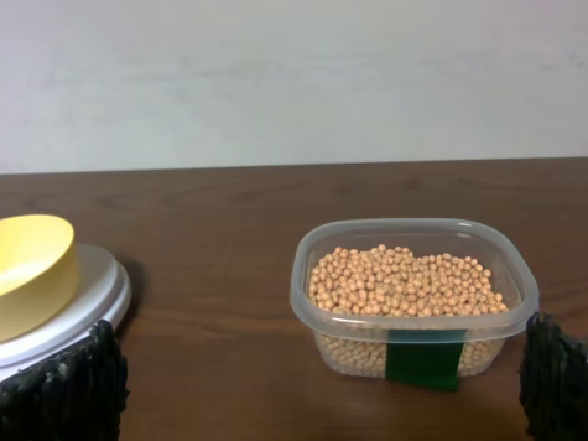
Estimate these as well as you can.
(1) Based on the image, should the gripper go left or right to approach the pale-yellow bowl at <1, 274>?
Solution: left
(2) Does a 10 centimetres forward stroke of the gripper carry the fingertips past the pale-yellow bowl at <1, 274>? (Y/N)
Solution: N
